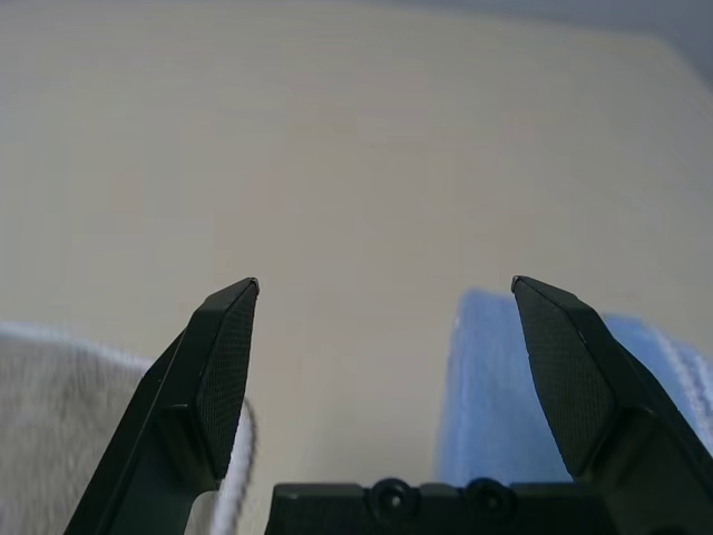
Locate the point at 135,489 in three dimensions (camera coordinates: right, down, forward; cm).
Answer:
(-3.2, 3.3, 6.4)

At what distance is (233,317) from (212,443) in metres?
0.03

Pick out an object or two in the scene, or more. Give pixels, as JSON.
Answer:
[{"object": "folded light-blue towel", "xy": [490, 390]}]

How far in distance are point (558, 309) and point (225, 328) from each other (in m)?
0.07

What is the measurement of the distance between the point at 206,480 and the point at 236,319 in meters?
0.03

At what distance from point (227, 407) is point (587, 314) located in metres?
0.08

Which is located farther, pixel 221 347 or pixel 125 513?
pixel 221 347

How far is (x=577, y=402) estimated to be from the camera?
87 mm

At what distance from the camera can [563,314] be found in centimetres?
9.5

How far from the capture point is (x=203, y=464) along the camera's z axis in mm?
83

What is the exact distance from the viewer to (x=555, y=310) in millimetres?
99

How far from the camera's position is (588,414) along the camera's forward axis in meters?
0.08

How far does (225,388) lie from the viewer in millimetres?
92

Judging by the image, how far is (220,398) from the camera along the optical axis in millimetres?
87

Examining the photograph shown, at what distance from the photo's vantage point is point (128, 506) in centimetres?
6.2

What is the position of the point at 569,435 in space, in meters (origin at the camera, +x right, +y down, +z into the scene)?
(0.045, 0.035, 0.089)
